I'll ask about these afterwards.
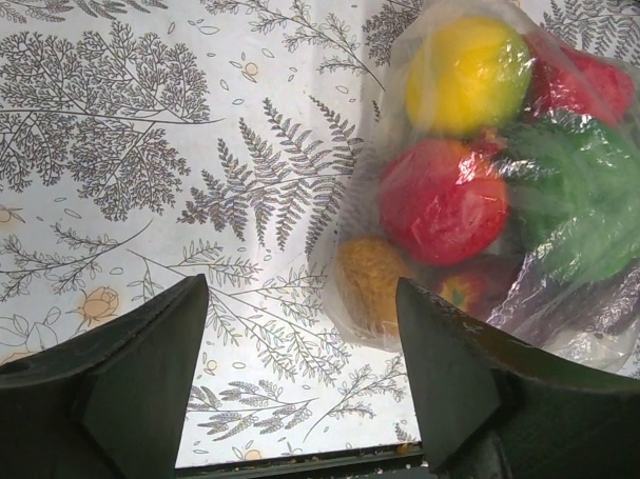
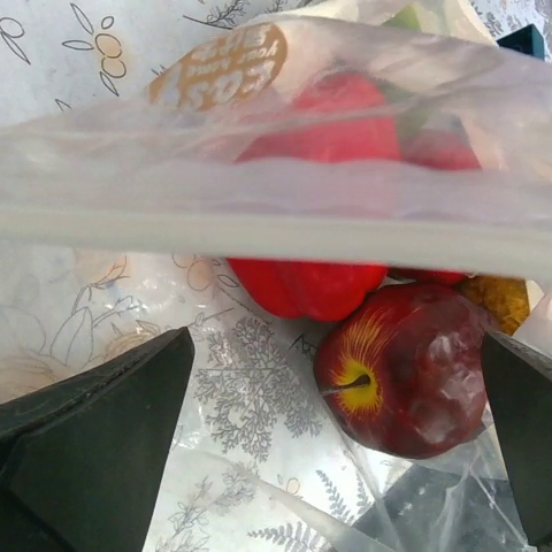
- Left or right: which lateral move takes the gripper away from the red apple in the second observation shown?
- left
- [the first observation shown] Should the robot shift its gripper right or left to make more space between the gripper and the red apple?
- left
